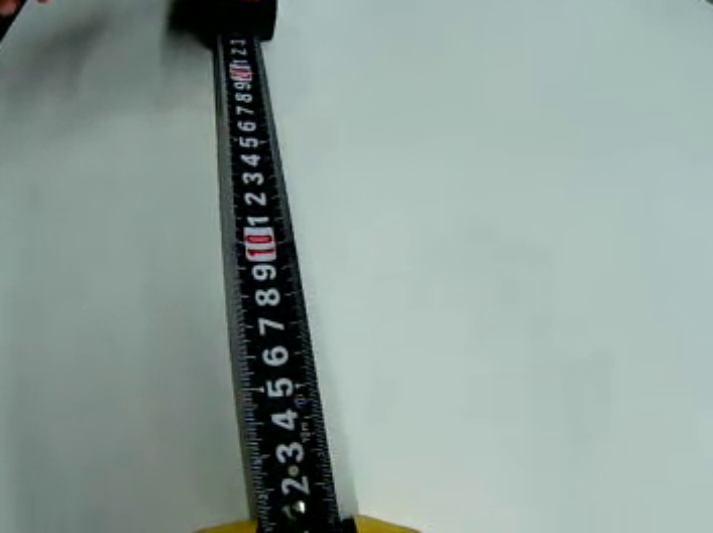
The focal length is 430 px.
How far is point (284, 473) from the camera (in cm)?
10.9
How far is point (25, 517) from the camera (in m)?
0.124
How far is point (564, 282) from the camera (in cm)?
14.9
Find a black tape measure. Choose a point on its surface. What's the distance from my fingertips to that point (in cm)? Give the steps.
Where the fingertips would meet: at (319, 502), depth ≈ 12.5 cm
Black tape measure: at (282, 419), depth ≈ 11.5 cm
Ahead = object depth - fingertip depth = 11.5 - 12.5 = -1.0 cm
Right of the fingertips ≈ -1.1 cm
Down from the fingertips ≈ -3.1 cm
Total distance = sqrt(ahead^2 + right^2 + down^2) = sqrt((-1.0)^2 + (-1.1)^2 + (-3.1)^2) = 3.4 cm
